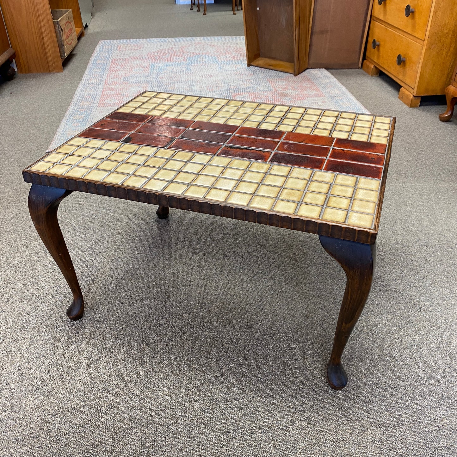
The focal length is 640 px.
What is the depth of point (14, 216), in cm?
168.2
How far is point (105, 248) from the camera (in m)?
1.572
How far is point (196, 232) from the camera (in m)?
1.616
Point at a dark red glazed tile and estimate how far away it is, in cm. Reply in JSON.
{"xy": [354, 168], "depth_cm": 124.3}
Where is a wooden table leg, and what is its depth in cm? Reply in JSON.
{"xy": [352, 298], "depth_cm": 117.5}
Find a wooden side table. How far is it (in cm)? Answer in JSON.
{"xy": [231, 179], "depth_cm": 122.6}
